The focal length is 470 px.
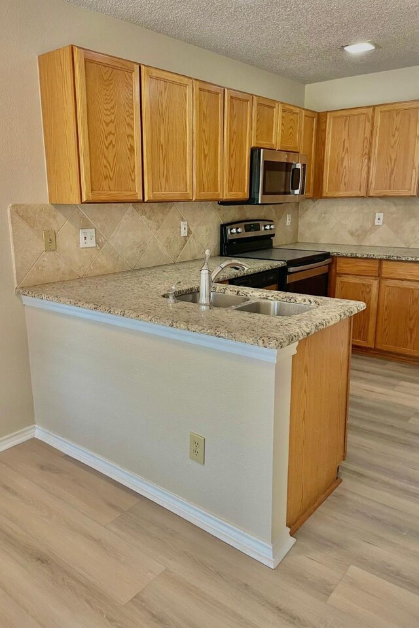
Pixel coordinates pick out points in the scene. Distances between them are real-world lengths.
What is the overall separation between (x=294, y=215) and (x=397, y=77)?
4.93ft

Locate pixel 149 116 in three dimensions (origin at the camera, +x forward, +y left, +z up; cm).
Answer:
(267, 34, 112)

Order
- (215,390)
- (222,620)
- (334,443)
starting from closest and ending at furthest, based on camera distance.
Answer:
(222,620), (215,390), (334,443)

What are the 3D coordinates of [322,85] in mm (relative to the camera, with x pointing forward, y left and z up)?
(4512, -1078, 2184)

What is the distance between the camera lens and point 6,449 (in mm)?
2617

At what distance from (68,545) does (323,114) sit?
3.97 metres

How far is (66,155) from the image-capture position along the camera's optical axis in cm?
242

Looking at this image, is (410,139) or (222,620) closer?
(222,620)

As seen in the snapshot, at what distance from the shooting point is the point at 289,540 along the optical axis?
186cm

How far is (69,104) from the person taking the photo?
7.58ft

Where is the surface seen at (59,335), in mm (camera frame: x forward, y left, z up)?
(2465, 780, -114)

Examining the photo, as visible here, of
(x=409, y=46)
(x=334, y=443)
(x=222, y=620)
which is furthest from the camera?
(x=409, y=46)

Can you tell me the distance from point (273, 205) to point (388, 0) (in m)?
2.12

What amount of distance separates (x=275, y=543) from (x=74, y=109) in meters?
2.14

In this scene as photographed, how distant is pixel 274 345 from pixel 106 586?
1.04 metres

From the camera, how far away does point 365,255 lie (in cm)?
401

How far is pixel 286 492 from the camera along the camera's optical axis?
182cm

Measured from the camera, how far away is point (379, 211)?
174 inches

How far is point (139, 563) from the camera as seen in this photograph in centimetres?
178

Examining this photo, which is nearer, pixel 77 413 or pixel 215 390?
pixel 215 390

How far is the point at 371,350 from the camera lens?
415 cm

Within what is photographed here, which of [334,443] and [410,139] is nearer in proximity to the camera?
[334,443]

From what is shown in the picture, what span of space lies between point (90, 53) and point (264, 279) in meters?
1.80
